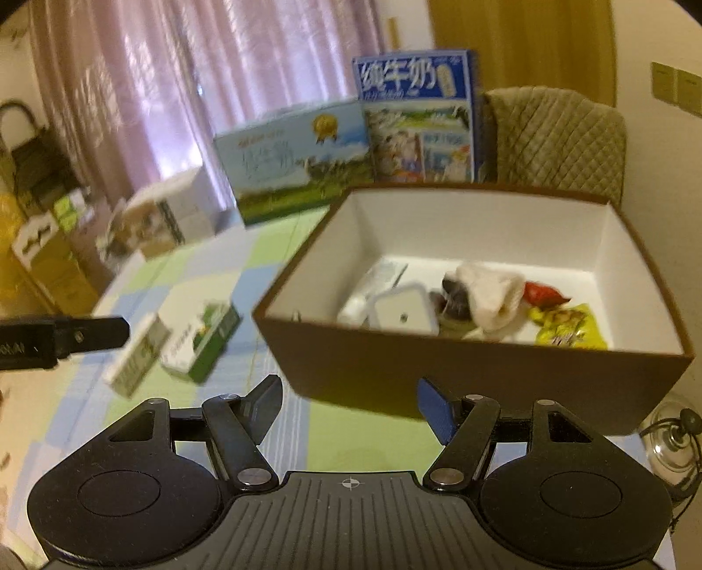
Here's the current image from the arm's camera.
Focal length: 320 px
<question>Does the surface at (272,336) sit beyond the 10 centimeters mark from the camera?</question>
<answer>yes</answer>
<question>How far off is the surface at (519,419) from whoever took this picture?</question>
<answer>roughly 8.0 centimeters</answer>
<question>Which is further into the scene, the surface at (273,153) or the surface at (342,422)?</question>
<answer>the surface at (273,153)</answer>
